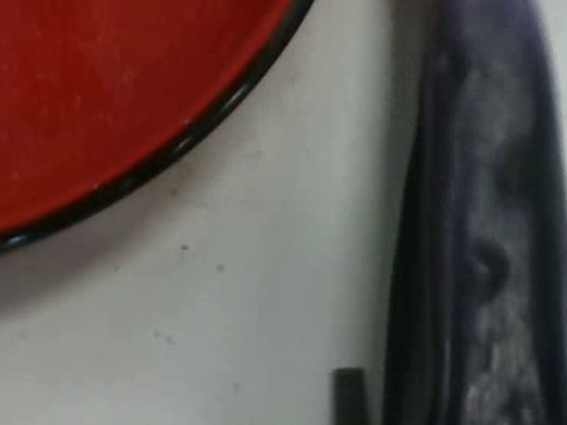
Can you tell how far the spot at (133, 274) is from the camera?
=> Around 245 mm
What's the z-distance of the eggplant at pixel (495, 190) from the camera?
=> Around 225 mm
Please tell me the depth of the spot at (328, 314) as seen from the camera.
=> Around 239 mm
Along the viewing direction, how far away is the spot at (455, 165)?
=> Around 224 mm
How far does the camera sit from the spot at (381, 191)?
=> Around 245 mm
